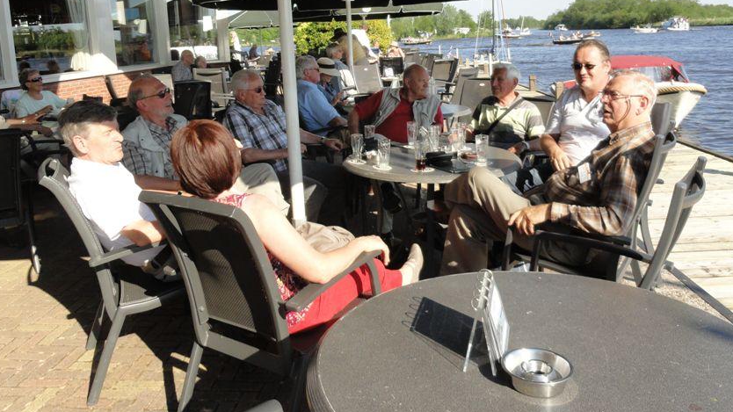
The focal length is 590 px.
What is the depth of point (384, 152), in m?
3.268
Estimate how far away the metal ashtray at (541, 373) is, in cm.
126.6
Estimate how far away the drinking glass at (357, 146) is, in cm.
341.0
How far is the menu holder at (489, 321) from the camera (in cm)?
129.4
